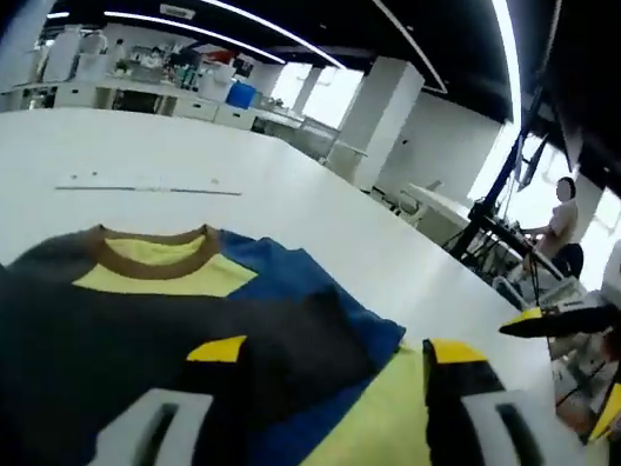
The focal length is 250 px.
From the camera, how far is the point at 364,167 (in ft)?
14.11

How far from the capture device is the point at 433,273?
0.41 m

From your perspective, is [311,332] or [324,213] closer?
[311,332]

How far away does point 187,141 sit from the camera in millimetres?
516

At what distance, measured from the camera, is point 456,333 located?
260 mm

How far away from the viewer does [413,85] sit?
3.78 metres

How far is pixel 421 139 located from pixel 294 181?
16.124 feet

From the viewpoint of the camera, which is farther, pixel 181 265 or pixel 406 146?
pixel 406 146

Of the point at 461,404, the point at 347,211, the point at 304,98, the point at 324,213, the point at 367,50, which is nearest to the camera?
the point at 461,404

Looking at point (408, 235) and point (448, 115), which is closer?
point (408, 235)

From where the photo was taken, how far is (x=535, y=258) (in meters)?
0.46

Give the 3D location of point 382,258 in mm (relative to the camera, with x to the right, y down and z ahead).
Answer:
(113, 40, 378)

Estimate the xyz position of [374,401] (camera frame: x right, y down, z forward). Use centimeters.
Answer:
(4.4, 12.2, 14.5)

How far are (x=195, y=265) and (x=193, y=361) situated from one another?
13.0 centimetres

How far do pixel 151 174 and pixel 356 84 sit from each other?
5874 mm

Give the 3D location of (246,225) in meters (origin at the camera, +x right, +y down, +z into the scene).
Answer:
(-0.081, -0.010, 0.306)

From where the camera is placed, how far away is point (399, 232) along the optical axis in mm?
540

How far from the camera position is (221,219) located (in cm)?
29.3

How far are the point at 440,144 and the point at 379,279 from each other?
5003mm

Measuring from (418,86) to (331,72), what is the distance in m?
2.50

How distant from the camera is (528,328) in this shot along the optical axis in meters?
0.16

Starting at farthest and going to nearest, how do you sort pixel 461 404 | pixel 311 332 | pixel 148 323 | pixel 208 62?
1. pixel 208 62
2. pixel 311 332
3. pixel 148 323
4. pixel 461 404

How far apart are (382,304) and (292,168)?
0.48 meters
